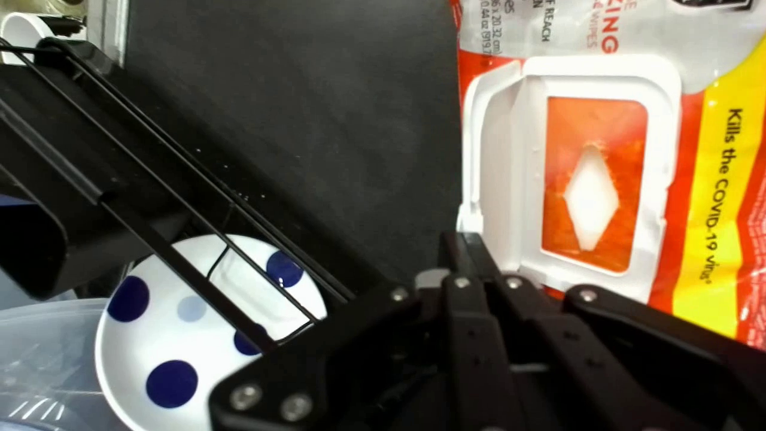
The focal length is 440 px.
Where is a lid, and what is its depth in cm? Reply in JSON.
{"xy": [541, 105], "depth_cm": 17.4}
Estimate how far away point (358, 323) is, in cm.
10.5
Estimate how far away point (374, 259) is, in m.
0.33
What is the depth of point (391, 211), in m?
0.30
